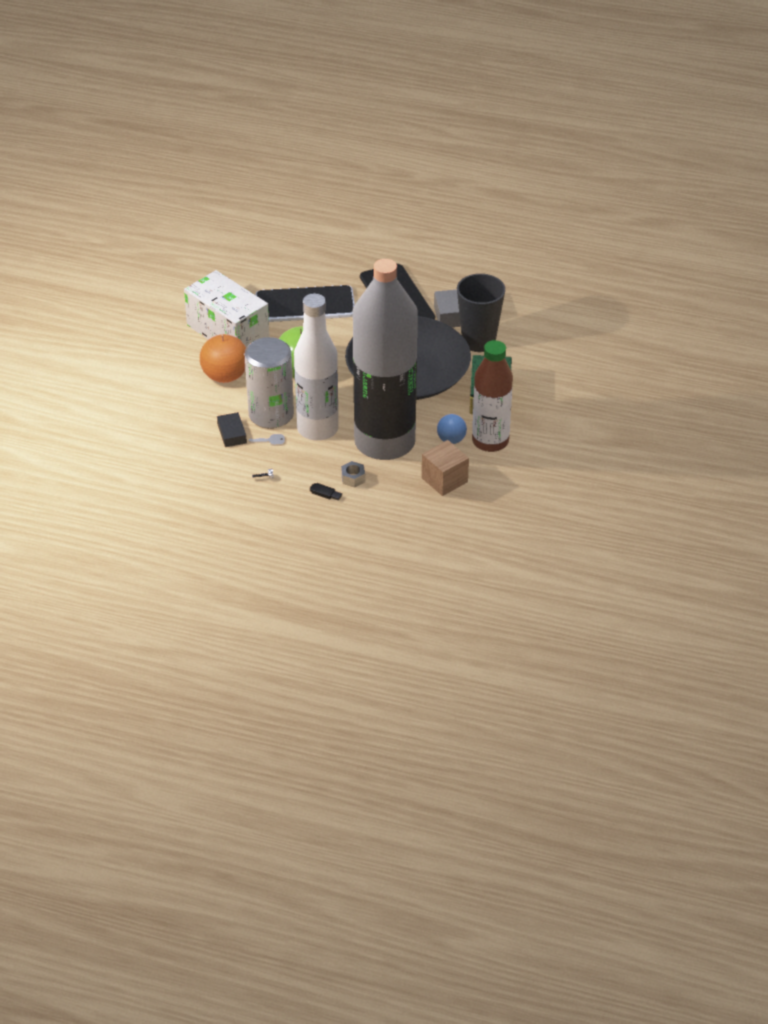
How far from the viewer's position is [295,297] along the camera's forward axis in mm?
3095

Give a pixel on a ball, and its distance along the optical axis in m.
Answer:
(451, 428), 2.840 m

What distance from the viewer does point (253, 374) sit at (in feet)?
9.272

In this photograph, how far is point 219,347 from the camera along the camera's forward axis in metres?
2.922

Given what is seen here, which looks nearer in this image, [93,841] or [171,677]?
[93,841]

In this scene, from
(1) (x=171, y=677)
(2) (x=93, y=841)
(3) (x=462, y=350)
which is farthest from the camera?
(3) (x=462, y=350)

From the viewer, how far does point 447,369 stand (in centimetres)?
297.4

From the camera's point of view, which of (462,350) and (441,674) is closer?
(441,674)

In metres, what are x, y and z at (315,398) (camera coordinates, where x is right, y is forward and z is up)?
(-0.096, 2.819, 0.159)

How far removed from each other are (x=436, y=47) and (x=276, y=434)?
42.01 inches

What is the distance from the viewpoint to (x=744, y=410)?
292.3cm

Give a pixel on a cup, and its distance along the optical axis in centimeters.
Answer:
[480,308], 294.4 centimeters

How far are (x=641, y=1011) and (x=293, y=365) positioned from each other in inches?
44.23

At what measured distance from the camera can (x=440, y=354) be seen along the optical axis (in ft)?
9.829

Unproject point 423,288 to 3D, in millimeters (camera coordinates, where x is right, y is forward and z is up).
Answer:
(61, 3125, 348)

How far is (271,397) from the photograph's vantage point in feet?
9.341

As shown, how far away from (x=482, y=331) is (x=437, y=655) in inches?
23.86

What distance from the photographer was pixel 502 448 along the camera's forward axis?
112.67 inches

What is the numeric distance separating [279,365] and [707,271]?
75.9cm
